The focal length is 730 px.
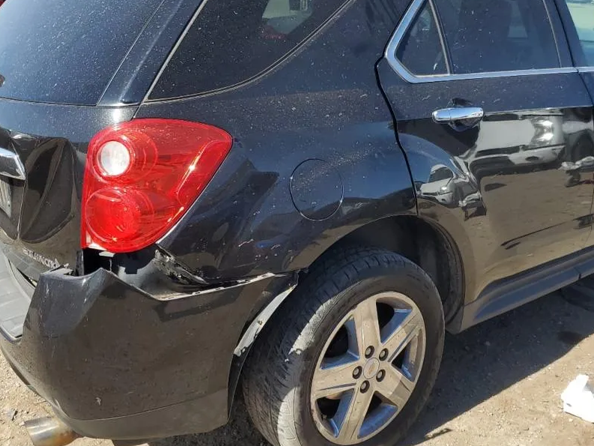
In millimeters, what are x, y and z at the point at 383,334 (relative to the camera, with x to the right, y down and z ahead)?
(303, 390, 2557)

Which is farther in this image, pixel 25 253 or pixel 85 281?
pixel 25 253

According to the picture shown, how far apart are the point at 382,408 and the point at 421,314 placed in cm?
38

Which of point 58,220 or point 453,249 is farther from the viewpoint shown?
point 453,249

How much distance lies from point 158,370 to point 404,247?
3.57ft

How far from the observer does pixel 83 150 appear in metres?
2.07

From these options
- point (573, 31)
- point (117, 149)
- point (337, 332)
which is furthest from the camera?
point (573, 31)

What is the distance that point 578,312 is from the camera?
382 centimetres

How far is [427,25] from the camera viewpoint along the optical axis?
2.60 meters

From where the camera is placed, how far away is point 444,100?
2.55m

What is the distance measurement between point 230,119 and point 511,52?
1.38 meters

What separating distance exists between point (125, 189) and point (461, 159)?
120cm

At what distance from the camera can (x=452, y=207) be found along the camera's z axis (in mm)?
2579

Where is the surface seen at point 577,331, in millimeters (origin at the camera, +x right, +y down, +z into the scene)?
(1425, 555, 3624)

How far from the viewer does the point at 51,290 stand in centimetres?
211

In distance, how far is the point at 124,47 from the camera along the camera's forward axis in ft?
7.03

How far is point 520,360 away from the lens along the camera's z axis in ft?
11.1

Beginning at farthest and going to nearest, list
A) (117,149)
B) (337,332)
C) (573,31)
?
(573,31), (337,332), (117,149)

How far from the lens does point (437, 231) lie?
2.67 m

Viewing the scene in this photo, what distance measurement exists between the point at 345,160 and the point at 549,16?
143 centimetres

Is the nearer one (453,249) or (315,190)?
(315,190)

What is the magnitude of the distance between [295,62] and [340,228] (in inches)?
21.4

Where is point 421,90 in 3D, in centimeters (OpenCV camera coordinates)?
(44, -47, 251)
